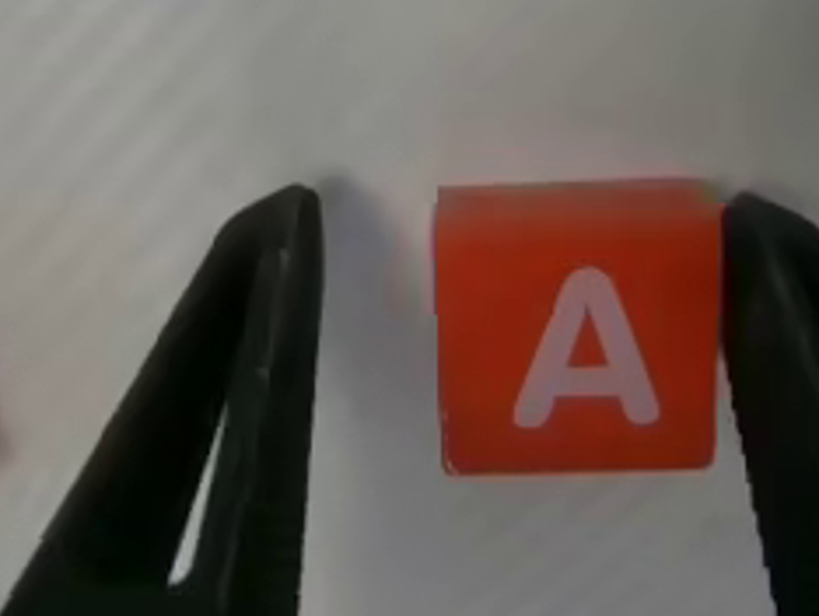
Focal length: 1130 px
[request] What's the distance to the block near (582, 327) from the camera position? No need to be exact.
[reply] Somewhere near 12 cm.
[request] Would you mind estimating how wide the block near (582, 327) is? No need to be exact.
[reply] Close to 3 cm.
